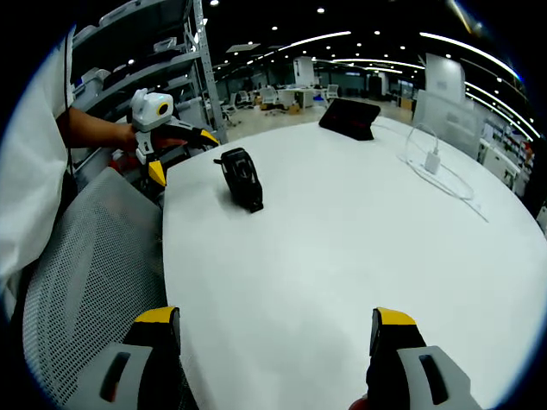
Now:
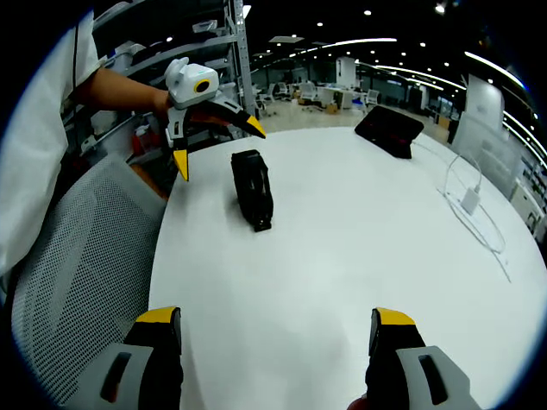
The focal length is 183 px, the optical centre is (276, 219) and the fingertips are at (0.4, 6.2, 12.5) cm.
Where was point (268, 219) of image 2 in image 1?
[260, 201]
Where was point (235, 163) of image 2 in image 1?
[225, 160]
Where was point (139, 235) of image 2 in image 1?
[143, 239]
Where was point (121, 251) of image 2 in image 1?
[130, 254]
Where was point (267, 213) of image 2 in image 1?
[258, 197]
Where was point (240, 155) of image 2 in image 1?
[228, 153]
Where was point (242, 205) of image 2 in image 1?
[234, 195]
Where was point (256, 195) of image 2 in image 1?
[247, 183]
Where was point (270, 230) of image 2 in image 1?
[263, 210]
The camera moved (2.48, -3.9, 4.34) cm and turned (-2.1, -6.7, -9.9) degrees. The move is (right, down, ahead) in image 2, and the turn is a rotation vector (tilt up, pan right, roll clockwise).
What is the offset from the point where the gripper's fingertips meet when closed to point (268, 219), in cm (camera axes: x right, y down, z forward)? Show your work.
Match in image 1: (260, 201)
Lens distortion: small
With the camera's turn undone = (260, 201) rotated by (2.1, 6.7, 9.9) degrees = (285, 194)
Disparity in y = 194 - 219 = -25 px
Pixels from centre = 194 - 219 = -25 px
Depth = (focal length × move down - pixels from centre × move ahead) / disparity = (183 × (-3.9) - (-25) × 4.34) / (-25) = (-713.7 - (-108.5)) / (-25) = -605.2 / (-25) = 24.2 cm
Right of the camera = (x - centre x) × depth / focal length = (268 - 276) × 24.2 / 183 = -1.1 cm
Down from the camera = (y - centre y) × depth / focal length = (219 - 219) × 24.2 / 183 = 0.0 cm
From the fingertips = (right, down, depth) - fingertips = (-1.1, 0.0, 24.2) - (0.4, 6.2, 12.5) = (-1.5, -6.2, 11.7) cm
If I closed now, would that point be between the fingertips? no
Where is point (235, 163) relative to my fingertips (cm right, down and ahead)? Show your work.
Match in image 1: (225, 160)
Lens distortion: small
With the camera's turn undone = (225, 160) rotated by (2.1, 6.7, 9.9) degrees = (258, 148)
Disparity in x = 258 - 235 = 23 px
Pixels from centre = 258 - 276 = -18 px
Depth = (focal length × move right - pixels from centre × move ahead) / disparity = (183 × 2.48 - (-18) × 4.34) / 23 = (453.84 - (-78.12)) / 23 = 531.96 / 23 = 23.1 cm
Right of the camera ≈ -5.4 cm
Down from the camera ≈ -7.4 cm
From the fingertips = (right, down, depth) - fingertips = (-5.4, -7.4, 23.1) - (0.4, 6.2, 12.5) = (-5.8, -13.6, 10.6) cm
If I closed now, would that point be between the fingertips? no
